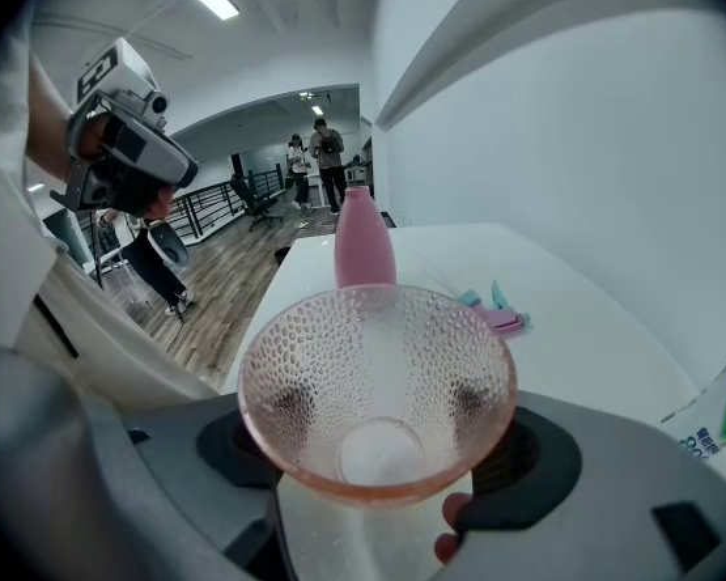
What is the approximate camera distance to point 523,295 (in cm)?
24.6

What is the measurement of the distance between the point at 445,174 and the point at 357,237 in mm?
1039

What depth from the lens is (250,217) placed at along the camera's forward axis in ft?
14.454

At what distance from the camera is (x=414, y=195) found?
1.600m

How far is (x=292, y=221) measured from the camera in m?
3.585

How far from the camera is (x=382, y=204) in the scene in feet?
10.547

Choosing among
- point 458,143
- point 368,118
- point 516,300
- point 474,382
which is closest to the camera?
point 474,382

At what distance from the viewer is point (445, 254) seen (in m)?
0.372

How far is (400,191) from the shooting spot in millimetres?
2087

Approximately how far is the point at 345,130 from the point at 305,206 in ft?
8.546

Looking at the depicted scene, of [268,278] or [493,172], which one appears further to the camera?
[268,278]

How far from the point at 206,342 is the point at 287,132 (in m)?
5.392

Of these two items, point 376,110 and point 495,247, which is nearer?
point 495,247

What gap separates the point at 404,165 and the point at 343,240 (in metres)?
1.995

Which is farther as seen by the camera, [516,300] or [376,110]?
[376,110]

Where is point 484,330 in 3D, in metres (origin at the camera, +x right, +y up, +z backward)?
(0.052, -0.017, -0.076)

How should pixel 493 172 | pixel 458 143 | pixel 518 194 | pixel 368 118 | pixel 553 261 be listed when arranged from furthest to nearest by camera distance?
pixel 368 118 → pixel 458 143 → pixel 493 172 → pixel 518 194 → pixel 553 261

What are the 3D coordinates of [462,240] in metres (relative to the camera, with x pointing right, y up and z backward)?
(0.232, 0.119, -0.424)

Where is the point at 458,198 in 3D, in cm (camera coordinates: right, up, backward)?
(46.3, 45.6, -85.6)

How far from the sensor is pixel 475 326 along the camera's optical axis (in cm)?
7.9

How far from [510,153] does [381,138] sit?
287.6 cm

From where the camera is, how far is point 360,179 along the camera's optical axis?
17.735 feet

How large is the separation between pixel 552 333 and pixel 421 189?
1.474m
